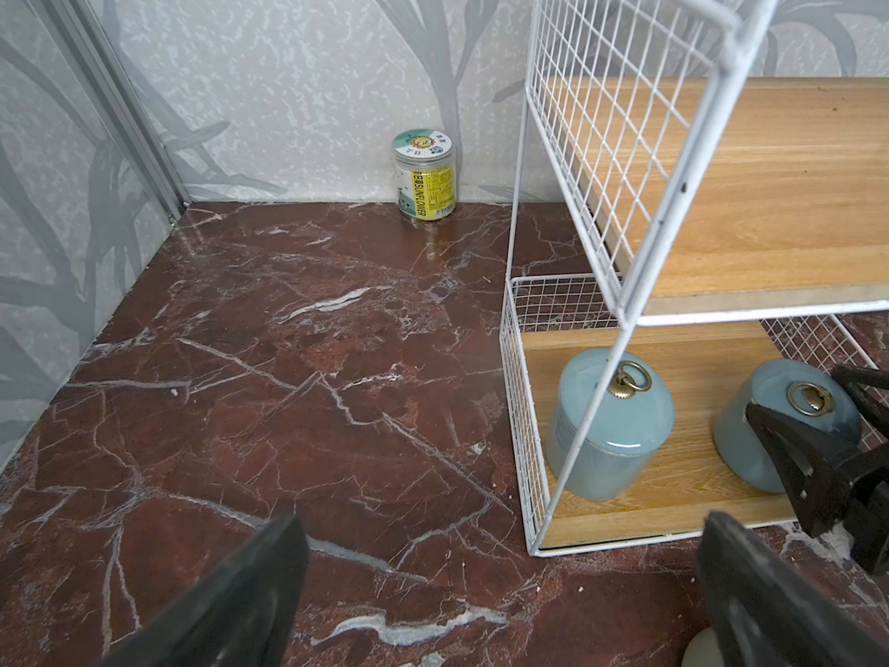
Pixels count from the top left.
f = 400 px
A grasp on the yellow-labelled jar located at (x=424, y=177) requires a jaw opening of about 7.7 cm.
